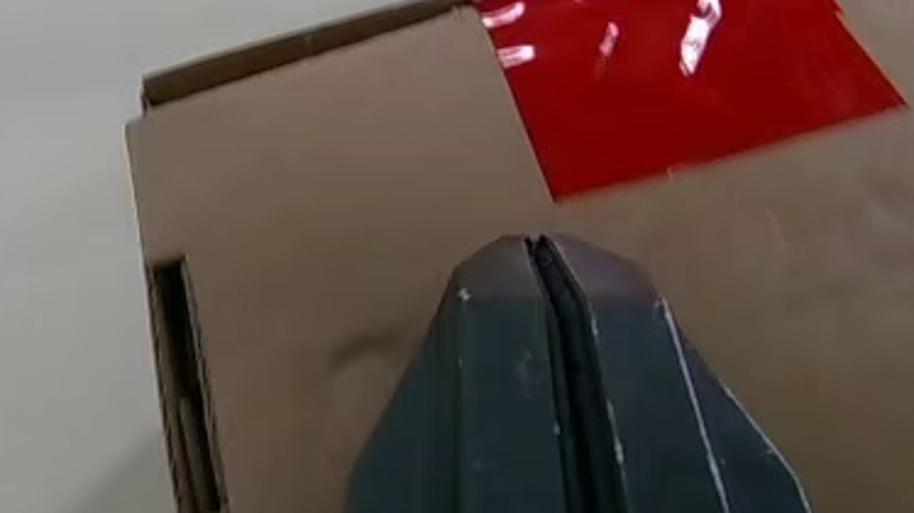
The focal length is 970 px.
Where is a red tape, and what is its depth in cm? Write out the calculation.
Position in the image: (690, 74)
Edges: (517, 105), (835, 2)
Apparent span = √((835 - 517)² + (105 - 2)²) = 334 px
Real span ≈ 4.4 cm
Distance from the camera = focal length × real span / apparent span = 970 × 4.4 / 334 = 12.8 cm
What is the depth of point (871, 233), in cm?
10.5
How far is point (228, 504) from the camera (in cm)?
9.2
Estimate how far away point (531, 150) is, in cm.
11.5
